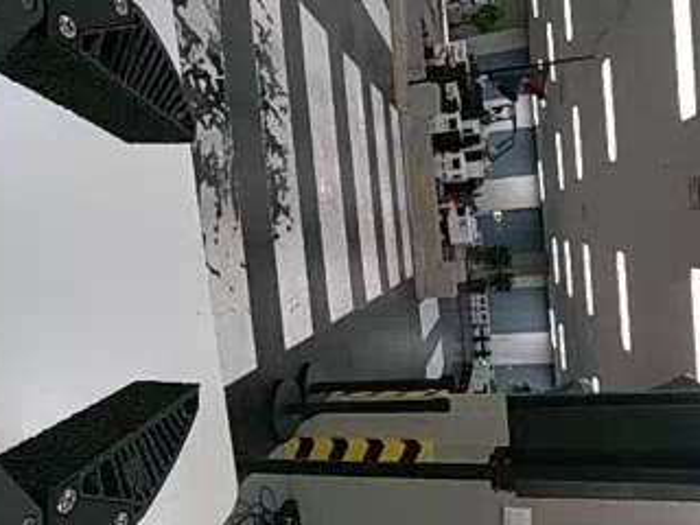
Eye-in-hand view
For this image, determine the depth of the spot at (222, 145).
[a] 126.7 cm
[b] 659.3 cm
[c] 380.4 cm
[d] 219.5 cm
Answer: d
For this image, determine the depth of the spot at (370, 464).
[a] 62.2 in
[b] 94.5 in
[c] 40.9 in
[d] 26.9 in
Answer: a
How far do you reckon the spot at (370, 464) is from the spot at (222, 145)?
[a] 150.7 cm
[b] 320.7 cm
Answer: a
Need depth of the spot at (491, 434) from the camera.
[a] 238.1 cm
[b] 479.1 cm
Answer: a
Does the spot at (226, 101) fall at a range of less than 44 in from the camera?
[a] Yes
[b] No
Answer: b
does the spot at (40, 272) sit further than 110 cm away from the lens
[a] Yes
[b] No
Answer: b
